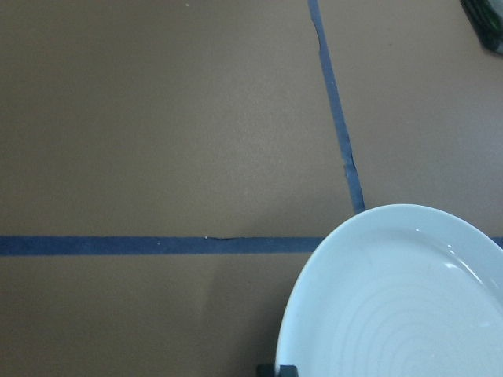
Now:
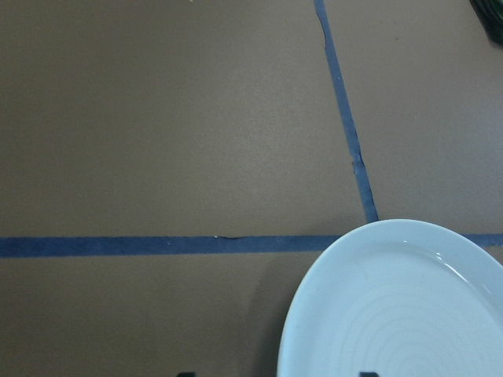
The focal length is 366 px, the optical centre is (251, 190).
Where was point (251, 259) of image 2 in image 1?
[241, 260]
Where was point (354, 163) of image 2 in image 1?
[345, 167]
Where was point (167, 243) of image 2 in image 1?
[157, 243]
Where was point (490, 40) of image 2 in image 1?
[483, 47]
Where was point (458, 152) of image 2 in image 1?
[450, 158]
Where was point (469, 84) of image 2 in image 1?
[462, 90]
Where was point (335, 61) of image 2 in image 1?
[329, 66]
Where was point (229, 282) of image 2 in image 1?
[219, 283]
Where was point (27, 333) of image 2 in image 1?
[15, 330]
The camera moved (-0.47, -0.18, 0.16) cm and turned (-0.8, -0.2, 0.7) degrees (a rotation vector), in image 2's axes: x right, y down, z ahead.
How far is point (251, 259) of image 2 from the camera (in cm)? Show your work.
Same point in image 1: (241, 260)
Lens distortion: small
Without the rotation = (241, 260) rotated by (0.8, 0.2, -0.7) degrees = (243, 255)
Disparity in x = 243 − 251 = -8 px, too small to triangulate
Depth by eye ≈ 20.5 cm
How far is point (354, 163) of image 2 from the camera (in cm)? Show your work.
Same point in image 1: (345, 167)
Lens distortion: small
Without the rotation = (345, 167) rotated by (0.8, 0.2, -0.7) degrees = (346, 161)
Disparity in x = 346 − 354 = -8 px, too small to triangulate
Depth by eye ≈ 25.4 cm
